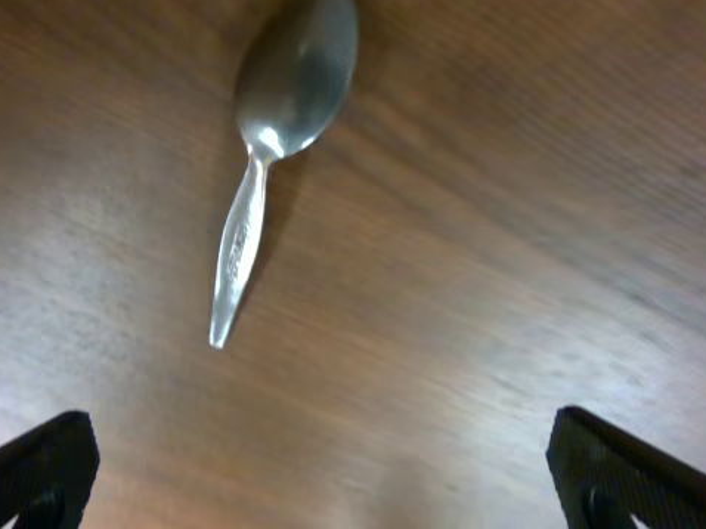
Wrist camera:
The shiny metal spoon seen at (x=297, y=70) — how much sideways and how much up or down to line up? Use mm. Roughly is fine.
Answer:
7 millimetres to the left, 63 millimetres up
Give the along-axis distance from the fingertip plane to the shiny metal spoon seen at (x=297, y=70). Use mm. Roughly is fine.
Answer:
58 millimetres
